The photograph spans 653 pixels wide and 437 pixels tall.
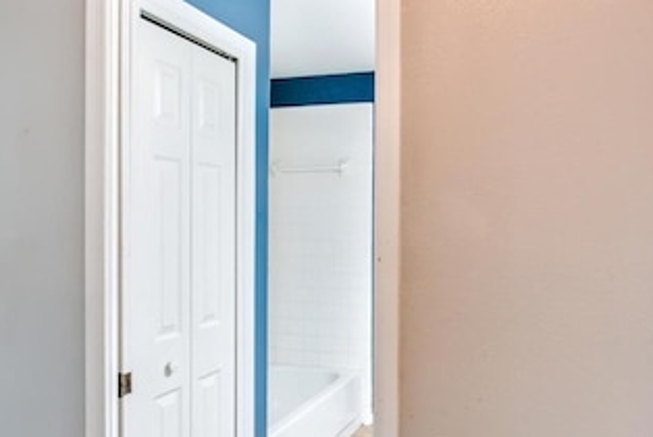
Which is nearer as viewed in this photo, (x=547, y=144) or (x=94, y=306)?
(x=547, y=144)

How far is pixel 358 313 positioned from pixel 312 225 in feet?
2.41

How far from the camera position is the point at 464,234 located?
112 centimetres

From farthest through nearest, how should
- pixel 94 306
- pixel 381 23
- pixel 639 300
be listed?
pixel 94 306
pixel 381 23
pixel 639 300

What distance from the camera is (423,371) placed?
1.15 m

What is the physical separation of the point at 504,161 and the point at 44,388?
1358 mm

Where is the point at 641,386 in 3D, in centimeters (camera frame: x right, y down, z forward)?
(62, 33, 100)

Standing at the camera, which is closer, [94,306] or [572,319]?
[572,319]

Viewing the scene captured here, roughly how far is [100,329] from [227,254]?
31.6 inches

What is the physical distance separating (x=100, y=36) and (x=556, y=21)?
113 centimetres

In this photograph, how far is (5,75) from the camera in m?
1.61

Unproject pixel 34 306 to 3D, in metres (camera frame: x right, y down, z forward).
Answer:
(-0.79, 0.24, 1.56)

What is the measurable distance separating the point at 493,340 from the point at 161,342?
117cm

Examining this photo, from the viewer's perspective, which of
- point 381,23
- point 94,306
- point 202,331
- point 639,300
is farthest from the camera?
point 202,331

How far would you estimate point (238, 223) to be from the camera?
7.47 ft

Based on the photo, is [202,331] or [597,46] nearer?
[597,46]

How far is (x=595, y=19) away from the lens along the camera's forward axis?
1.03 metres

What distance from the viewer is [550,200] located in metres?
1.06

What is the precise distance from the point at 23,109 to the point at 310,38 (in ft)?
6.06

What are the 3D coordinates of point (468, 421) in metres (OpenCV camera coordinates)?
(0.31, 0.43, 1.12)

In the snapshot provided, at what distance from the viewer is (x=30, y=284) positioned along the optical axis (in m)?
1.57

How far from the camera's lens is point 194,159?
2043mm

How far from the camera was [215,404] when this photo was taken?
84.9 inches
